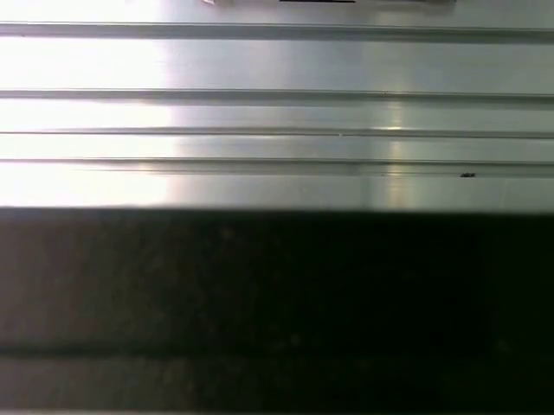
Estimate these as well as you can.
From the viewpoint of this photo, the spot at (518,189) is 20.0 cm away.
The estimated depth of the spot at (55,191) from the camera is 19.6 cm.
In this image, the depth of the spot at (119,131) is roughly 20.1 cm.
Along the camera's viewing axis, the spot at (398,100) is 20.1 cm out.
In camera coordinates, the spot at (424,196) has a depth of 19.9 cm.
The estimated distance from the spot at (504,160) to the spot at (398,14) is 10.7 cm.
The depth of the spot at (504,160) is 20.2 cm.
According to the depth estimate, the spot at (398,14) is 19.9 cm from the camera.
